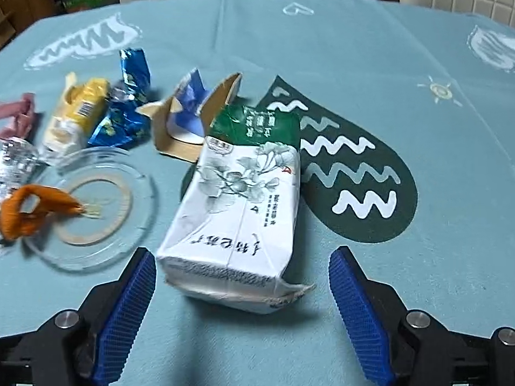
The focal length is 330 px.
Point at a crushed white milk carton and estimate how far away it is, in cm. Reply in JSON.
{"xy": [226, 248], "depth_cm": 12.4}
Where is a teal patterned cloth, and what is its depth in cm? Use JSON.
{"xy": [468, 192], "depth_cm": 18.7}
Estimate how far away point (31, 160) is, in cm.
20.3
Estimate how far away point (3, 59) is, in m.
0.388
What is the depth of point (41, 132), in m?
0.249
